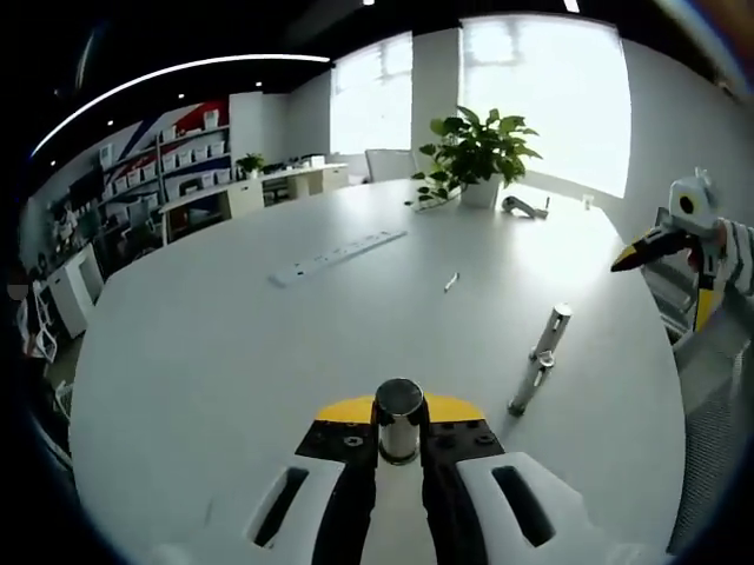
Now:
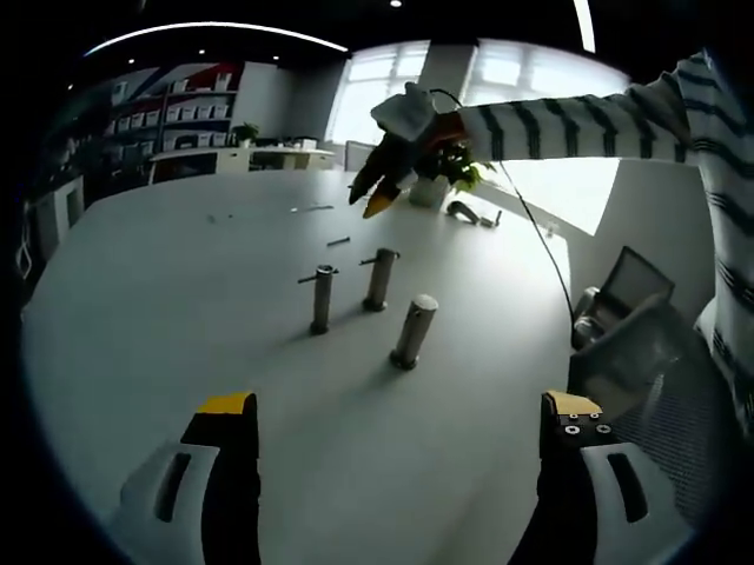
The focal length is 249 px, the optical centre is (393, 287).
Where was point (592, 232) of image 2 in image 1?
[620, 195]
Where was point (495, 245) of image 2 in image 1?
[566, 240]
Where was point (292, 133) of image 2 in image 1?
[297, 153]
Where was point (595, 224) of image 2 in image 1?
[622, 185]
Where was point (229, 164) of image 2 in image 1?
[242, 198]
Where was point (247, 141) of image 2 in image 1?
[255, 171]
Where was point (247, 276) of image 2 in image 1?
[391, 367]
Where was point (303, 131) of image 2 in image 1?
[307, 149]
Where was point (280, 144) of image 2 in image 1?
[289, 166]
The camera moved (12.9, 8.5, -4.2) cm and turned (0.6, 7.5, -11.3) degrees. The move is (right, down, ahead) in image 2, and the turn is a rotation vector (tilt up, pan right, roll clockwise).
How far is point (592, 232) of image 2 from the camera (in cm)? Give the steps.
Match in image 1: (620, 195)
Lens distortion: too large to triangulate
Depth by eye ≈ 170.0 cm
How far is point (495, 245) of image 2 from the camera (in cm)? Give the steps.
Match in image 1: (566, 240)
Lens distortion: too large to triangulate
Depth by eye ≈ 66.2 cm
